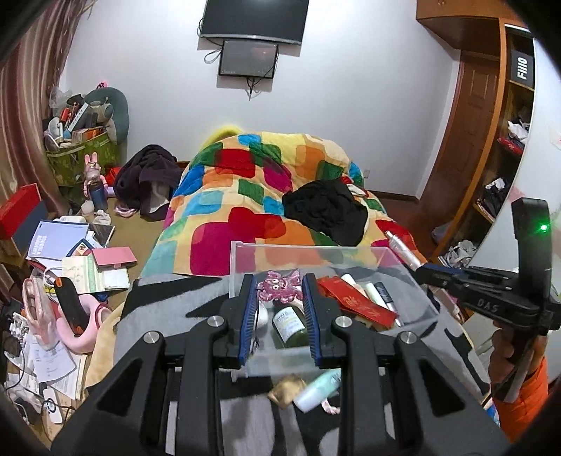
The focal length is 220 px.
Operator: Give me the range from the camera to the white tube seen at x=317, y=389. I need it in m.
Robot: 0.177 m
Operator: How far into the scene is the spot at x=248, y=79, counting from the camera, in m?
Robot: 1.324 m
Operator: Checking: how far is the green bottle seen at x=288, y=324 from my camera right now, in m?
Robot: 0.213 m
